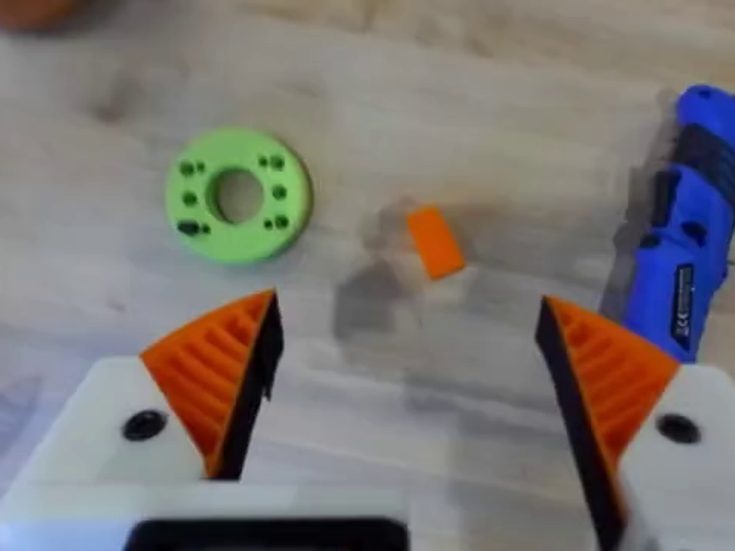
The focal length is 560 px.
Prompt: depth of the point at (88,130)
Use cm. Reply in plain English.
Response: Close to 38.6 cm.

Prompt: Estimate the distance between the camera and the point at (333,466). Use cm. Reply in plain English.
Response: Depth: 39.0 cm.

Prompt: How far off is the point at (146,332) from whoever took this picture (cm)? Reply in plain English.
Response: The point at (146,332) sits about 39.4 cm away.

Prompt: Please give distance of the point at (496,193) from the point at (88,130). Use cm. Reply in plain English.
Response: I get 27.7 cm.

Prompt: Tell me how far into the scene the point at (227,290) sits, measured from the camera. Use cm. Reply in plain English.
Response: Looks like 38.6 cm.

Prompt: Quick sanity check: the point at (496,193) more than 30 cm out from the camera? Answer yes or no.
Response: Yes.

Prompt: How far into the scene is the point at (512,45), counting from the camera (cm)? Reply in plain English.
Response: I'd say 35.9 cm.

